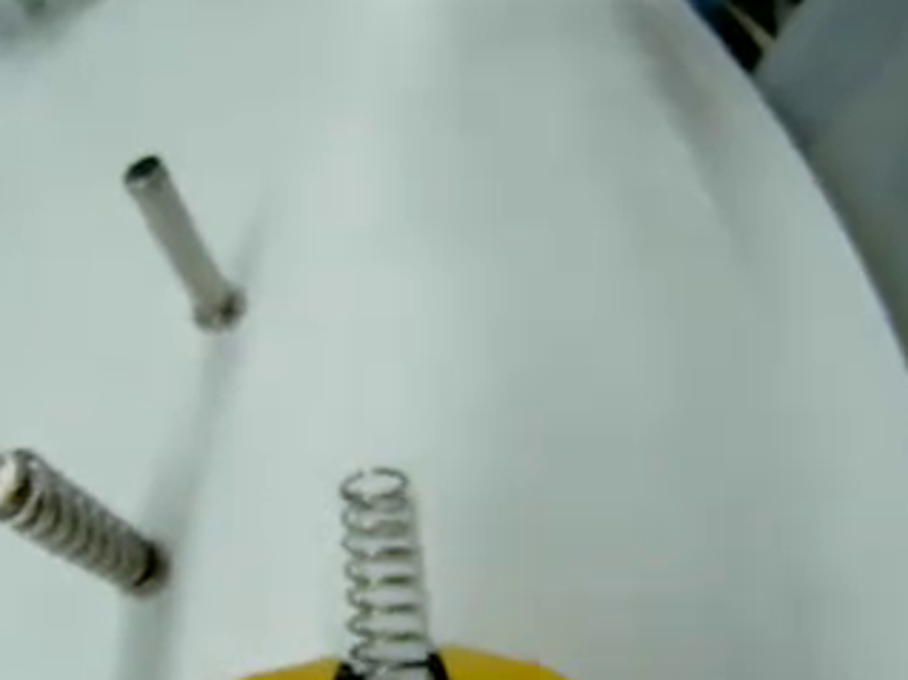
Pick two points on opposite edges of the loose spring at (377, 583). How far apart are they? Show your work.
Real span ≈ 1.7 cm
Opposite edges: (347, 584), (424, 582)
Apparent span = √((424 − 347)² + (584 − 582)²) = 77 px
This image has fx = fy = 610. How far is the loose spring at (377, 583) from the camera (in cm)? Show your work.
Distance = focal length × real span ÷ apparent span = 610 × 1.7 ÷ 77 = 13.5 cm
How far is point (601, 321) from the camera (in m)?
0.160
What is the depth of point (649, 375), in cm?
14.8
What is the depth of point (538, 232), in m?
0.181
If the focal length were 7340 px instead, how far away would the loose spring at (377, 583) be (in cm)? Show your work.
Distance = focal length × real span ÷ apparent span = 7340 × 1.7 ÷ 77 = 162.1 cm
